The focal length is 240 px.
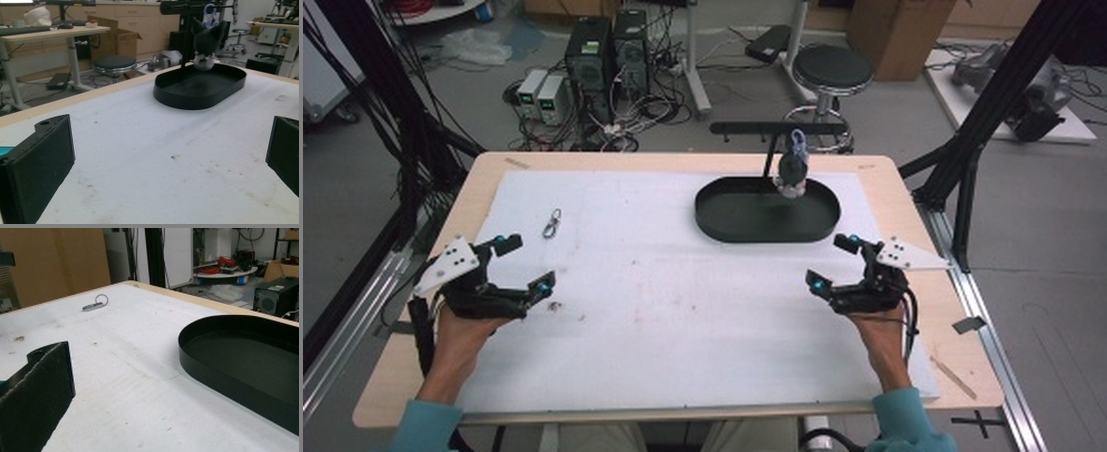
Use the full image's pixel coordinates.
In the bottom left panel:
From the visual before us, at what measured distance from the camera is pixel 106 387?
303mm

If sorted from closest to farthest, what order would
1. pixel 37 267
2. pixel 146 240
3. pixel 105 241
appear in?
pixel 146 240 → pixel 37 267 → pixel 105 241

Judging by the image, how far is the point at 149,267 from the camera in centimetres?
154.1

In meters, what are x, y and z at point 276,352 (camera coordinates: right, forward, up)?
(0.178, 0.330, -0.017)

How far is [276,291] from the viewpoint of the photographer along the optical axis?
144.1 centimetres

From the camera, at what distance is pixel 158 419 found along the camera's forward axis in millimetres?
248

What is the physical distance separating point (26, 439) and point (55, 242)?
2.027 meters

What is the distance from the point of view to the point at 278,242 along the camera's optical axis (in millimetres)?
2940

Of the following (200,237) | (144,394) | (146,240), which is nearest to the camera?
(144,394)

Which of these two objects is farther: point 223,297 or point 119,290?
point 223,297

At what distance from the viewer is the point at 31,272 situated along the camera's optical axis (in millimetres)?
1821

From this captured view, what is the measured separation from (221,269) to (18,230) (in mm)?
2112

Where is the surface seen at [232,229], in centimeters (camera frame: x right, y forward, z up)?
(105.8, 302.1, 140.5)

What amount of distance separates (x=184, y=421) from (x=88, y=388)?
129 mm

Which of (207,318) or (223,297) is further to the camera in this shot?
(223,297)

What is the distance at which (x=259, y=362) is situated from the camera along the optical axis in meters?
0.315

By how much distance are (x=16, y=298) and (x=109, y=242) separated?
102.7 cm

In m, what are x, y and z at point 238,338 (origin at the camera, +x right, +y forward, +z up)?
(0.139, 0.373, 0.002)

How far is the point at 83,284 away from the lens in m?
2.049

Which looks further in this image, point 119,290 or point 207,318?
point 119,290

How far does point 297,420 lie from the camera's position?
0.672 ft

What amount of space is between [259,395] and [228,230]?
123.49 inches

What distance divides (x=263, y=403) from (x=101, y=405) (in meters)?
0.172
